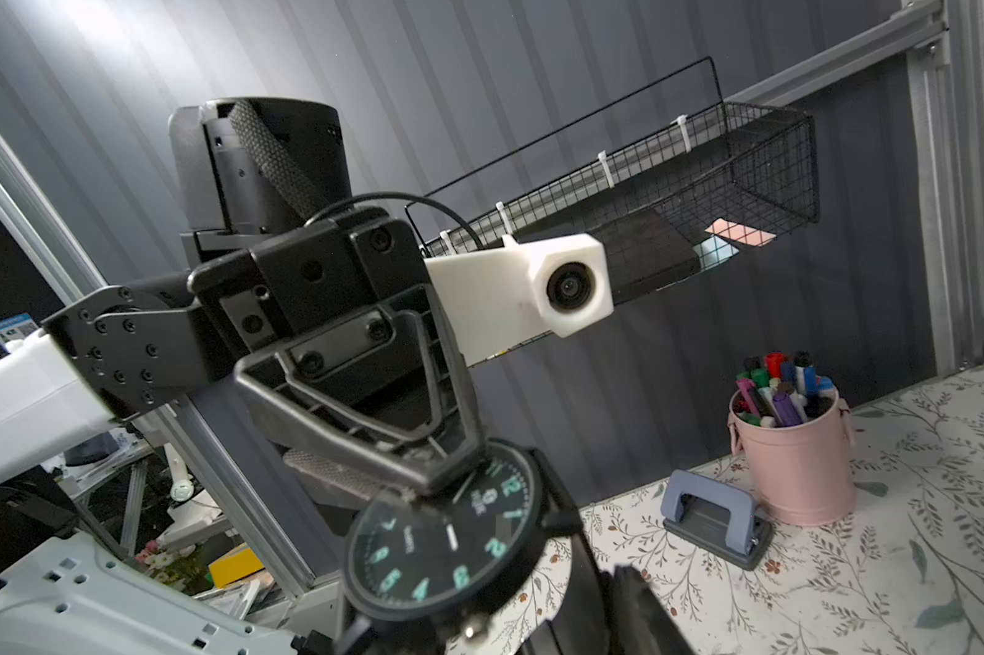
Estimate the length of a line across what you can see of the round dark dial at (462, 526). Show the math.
Physical span ~ 3.6 cm
Edges: (350, 583), (539, 489)
Span in the image = sqrt((539 - 350)**2 + (583 - 489)**2) = 211 px
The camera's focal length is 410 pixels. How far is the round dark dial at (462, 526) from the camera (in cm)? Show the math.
Distance from the camera = focal length * physical span / span in the image = 410 * 3.6 / 211 = 7.0 cm
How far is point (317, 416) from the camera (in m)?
0.101
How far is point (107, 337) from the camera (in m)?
0.173
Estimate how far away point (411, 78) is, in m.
0.470
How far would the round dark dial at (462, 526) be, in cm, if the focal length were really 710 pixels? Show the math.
Distance from the camera = focal length * physical span / span in the image = 710 * 3.6 / 211 = 12.1 cm
